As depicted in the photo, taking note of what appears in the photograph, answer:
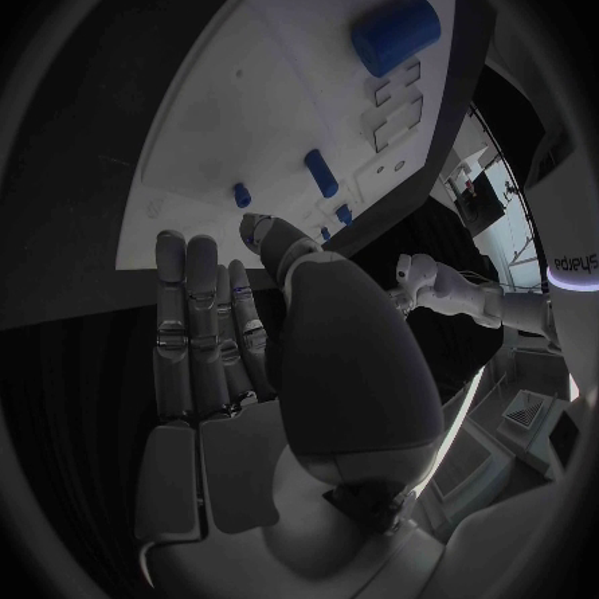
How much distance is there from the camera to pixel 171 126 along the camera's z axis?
2.57 inches

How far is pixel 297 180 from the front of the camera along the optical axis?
0.568 ft

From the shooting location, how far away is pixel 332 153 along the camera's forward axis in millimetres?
160

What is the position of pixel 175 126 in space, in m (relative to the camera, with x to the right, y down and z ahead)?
(-0.068, -0.076, 0.067)

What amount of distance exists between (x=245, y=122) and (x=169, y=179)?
0.058 m

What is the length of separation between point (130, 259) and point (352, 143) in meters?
0.262

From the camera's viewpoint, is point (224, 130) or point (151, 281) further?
point (151, 281)

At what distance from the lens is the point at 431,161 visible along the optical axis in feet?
0.989

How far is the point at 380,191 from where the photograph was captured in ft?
1.015

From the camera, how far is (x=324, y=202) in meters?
0.249

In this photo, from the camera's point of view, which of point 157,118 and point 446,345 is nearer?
point 157,118

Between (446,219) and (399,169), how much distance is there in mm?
1482

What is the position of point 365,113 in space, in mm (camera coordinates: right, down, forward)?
(68, -146, 136)

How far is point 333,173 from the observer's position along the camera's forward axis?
20.4 centimetres

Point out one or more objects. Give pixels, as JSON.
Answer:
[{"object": "arm casing", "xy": [579, 262]}]

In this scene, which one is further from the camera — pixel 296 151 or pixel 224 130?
pixel 296 151

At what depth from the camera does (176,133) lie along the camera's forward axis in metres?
0.070

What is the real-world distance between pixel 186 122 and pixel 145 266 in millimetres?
153
